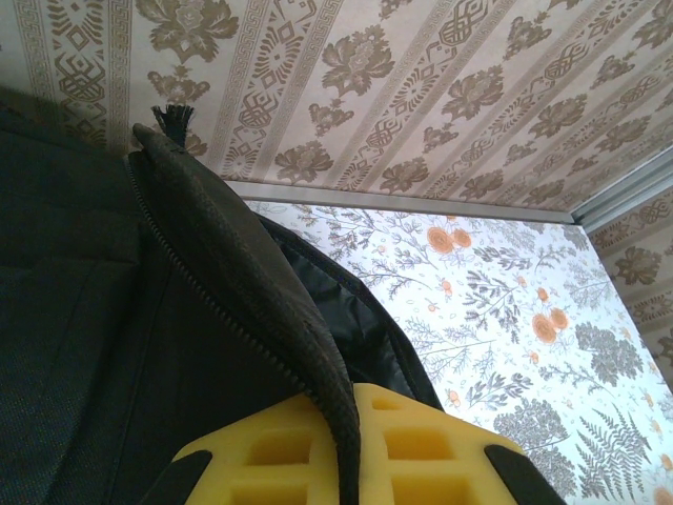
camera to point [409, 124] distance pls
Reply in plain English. Seen from the camera, point [409, 124] lies at a depth of 17.6 in.
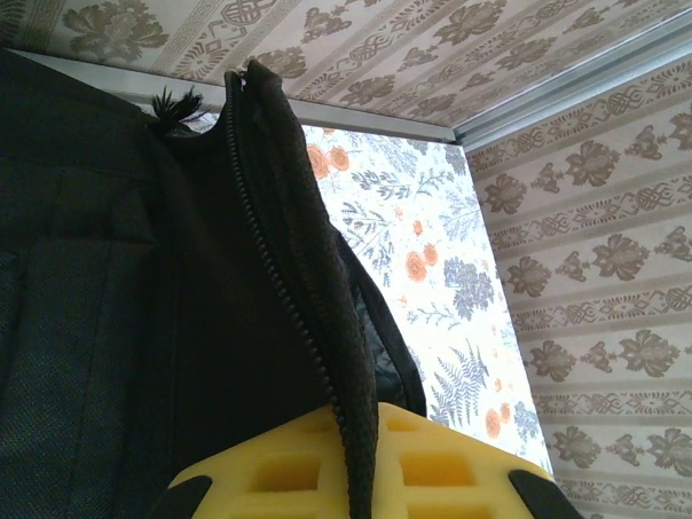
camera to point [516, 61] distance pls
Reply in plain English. Seen from the camera, point [516, 61] lies at a depth of 21.5 in.
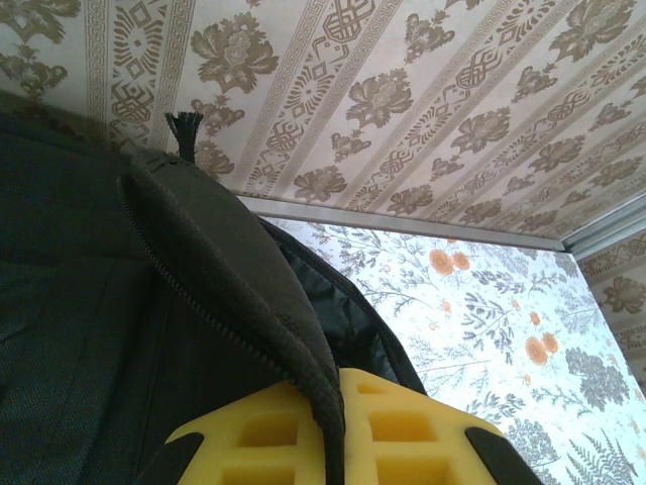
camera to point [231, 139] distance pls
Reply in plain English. Seen from the camera, point [231, 139] lies at a depth of 15.5 in.
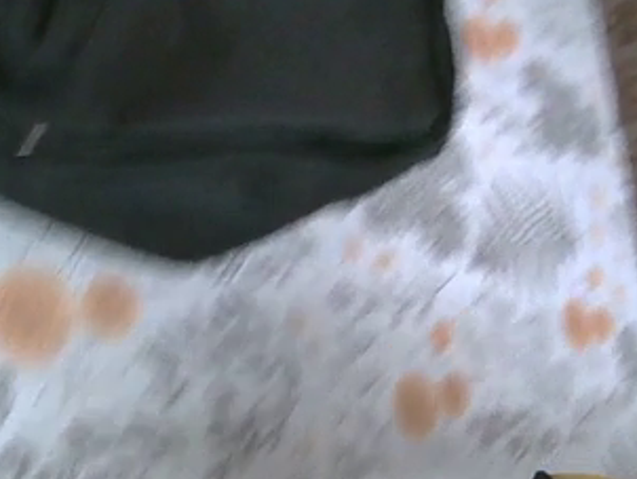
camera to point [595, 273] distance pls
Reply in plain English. Seen from the camera, point [595, 273] lies at a depth of 28.2 in.
